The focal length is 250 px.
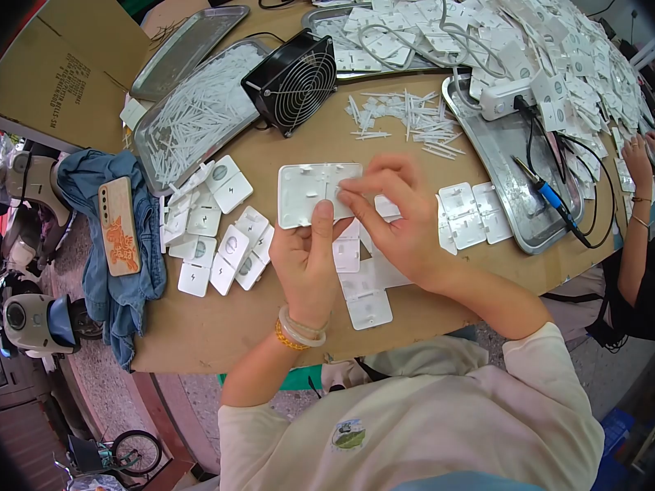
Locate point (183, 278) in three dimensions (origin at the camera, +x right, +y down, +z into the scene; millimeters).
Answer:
(-213, 48, 324)

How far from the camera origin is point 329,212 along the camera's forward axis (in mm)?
217

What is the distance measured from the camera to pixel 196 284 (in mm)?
320

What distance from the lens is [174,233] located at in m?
0.298

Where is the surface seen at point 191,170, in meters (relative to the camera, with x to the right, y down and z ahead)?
(-0.208, -0.115, 0.331)

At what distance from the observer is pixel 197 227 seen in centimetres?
33.2

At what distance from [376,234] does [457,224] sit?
0.519 ft

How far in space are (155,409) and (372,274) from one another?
177.9cm

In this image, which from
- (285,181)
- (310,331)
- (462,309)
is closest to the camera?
(285,181)

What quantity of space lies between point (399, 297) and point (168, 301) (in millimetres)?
357

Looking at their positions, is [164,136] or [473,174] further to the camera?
[164,136]

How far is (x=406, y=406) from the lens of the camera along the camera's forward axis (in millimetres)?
266

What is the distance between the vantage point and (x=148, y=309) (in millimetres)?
344

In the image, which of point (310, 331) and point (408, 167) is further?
point (310, 331)

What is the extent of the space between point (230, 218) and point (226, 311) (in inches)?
5.29

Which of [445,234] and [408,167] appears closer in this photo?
[408,167]

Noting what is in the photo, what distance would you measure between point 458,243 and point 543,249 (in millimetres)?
157

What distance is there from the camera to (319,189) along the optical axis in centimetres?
21.4

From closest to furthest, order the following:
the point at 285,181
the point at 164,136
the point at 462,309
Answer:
1. the point at 285,181
2. the point at 462,309
3. the point at 164,136

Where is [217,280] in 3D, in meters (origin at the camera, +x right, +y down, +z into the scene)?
(-0.149, 0.047, 0.317)

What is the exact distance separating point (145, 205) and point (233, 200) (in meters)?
0.164

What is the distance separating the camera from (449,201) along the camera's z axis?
311 mm

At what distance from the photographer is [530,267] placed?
293mm
